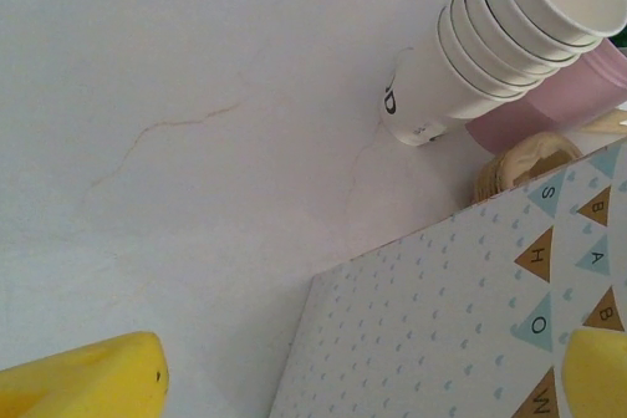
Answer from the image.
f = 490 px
- TCP approach offset of the pink cup at x=602, y=80: 28.9 centimeters
- left or right from the gripper to the pink cup at x=602, y=80: right
